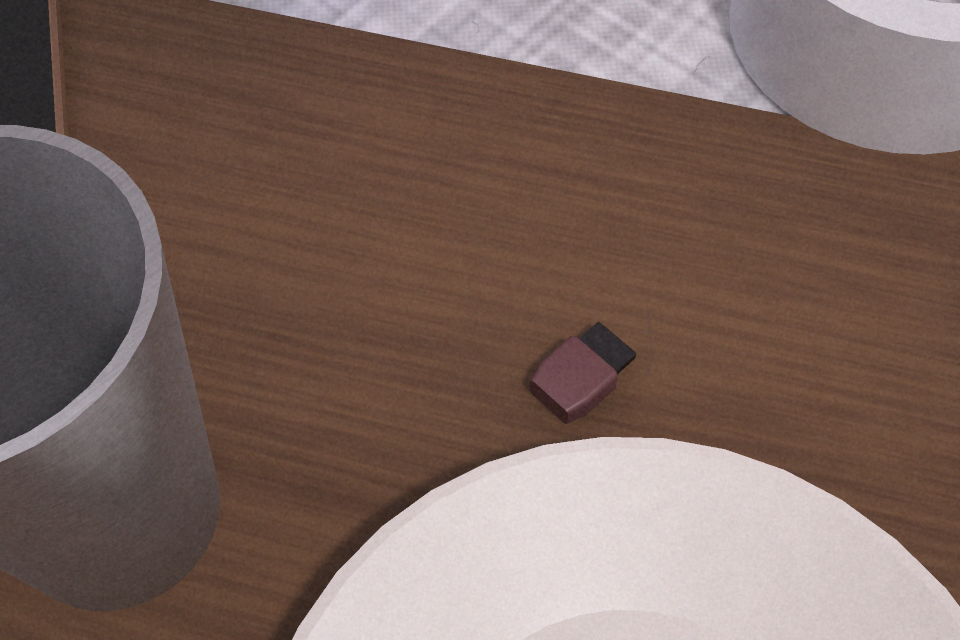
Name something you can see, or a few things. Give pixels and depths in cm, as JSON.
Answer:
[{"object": "cup", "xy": [137, 428], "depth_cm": 22.0}]

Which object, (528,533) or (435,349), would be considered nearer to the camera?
(528,533)

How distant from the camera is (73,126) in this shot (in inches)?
14.53

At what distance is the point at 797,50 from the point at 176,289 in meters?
0.194

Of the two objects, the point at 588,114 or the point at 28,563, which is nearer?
the point at 28,563

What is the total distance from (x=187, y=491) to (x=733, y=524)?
0.128m

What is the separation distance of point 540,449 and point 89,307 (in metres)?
0.111

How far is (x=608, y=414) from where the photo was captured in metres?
0.317

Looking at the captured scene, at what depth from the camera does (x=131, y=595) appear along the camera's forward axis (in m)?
0.283

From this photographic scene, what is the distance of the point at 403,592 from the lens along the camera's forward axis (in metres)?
0.275

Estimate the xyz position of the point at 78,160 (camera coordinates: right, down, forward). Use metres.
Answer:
(-0.077, -0.031, 0.227)

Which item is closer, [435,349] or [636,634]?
[636,634]

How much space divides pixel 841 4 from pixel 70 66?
0.782 ft

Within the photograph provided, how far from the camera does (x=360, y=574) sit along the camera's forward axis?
271 mm

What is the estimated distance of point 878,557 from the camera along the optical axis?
273mm

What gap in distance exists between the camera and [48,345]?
28.1 centimetres

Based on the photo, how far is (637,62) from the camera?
15.08 inches

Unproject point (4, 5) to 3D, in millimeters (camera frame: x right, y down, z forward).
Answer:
(-155, -102, 385)
